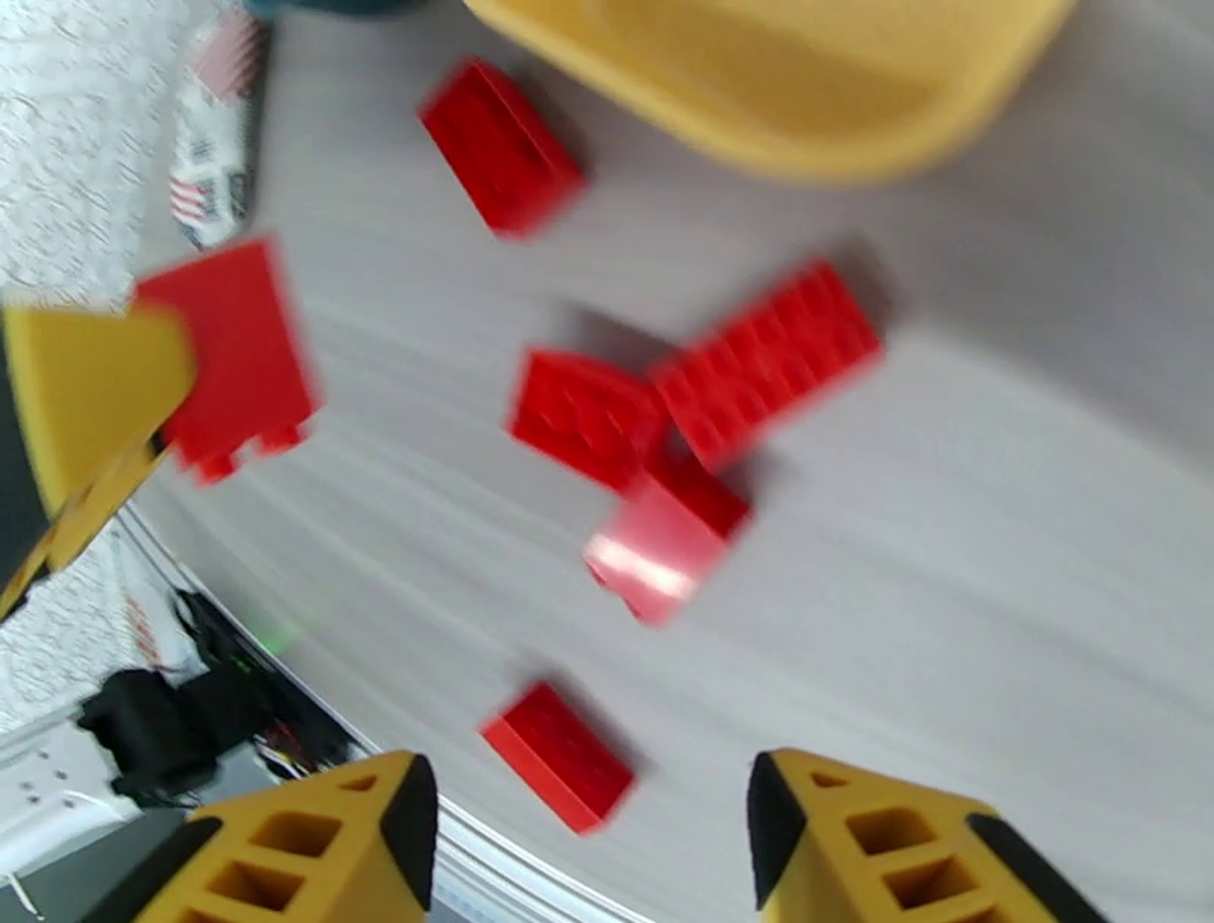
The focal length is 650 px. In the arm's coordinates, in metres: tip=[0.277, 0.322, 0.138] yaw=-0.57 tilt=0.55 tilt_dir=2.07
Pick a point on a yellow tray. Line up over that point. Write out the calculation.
Yellow tray: pixel (841, 91)
Where the gripper would land: (797, 544)
Gap right in the image ≈ 0.015 m
Gap up in the image ≈ 0.141 m
Image right, in the arm's axes = (cos(yaw), sin(yaw)) = (cos(-0.57), sin(-0.57)) = (0.842, -0.540)
Image up, in the arm's axes = (-sin(yaw), cos(yaw)) = (0.540, 0.842)
Move = gap right · image right + gap up · image up = 0.015 · (0.842, -0.540) + 0.141 · (0.540, 0.842) = (0.089, 0.111) m
Target = tip + move = (0.277, 0.322) + (0.089, 0.111) = (0.366, 0.433) m
Distance to move = √(0.089² + 0.111²) = 0.142 m
Lined up before the move (within 0.02 m)? 0.142 ≥ 0.02, so no
